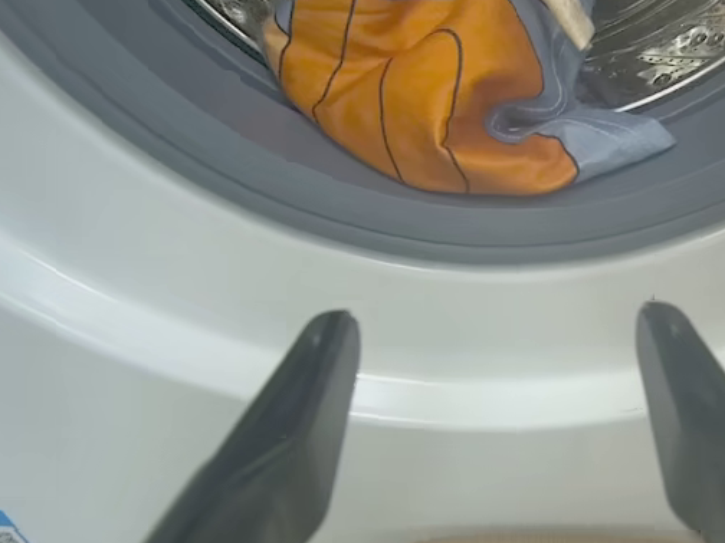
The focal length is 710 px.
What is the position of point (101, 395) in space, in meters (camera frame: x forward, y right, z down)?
(0.299, -0.097, 0.047)

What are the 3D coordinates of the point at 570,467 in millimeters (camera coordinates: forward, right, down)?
(308, 92, 88)

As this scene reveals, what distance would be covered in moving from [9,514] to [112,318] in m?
0.155

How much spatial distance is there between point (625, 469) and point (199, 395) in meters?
0.183

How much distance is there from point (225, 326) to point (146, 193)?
0.064m

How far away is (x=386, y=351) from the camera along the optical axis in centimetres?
28.9

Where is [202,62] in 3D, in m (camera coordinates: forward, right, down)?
(0.241, -0.052, -0.069)

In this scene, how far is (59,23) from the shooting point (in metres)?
0.209

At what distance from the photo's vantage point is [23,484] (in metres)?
0.353

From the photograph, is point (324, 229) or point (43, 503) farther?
point (43, 503)

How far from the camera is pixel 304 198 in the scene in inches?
9.66

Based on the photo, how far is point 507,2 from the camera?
24.9 cm

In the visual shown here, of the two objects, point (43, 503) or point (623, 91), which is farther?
point (43, 503)

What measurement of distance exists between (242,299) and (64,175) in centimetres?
7.3

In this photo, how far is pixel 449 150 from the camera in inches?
9.51

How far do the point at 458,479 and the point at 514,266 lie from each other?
11.6cm

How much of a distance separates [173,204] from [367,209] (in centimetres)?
6.4

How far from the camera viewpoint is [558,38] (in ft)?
0.862

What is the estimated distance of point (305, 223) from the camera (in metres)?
0.252

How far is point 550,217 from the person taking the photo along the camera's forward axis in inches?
9.31
